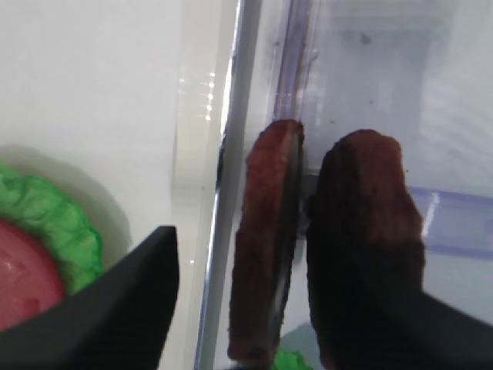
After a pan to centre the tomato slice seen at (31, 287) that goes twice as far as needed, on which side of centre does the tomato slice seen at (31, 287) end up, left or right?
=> right
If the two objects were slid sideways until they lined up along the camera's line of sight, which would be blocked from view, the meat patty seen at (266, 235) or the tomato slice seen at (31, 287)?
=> the tomato slice
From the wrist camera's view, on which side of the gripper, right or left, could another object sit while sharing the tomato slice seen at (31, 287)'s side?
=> left
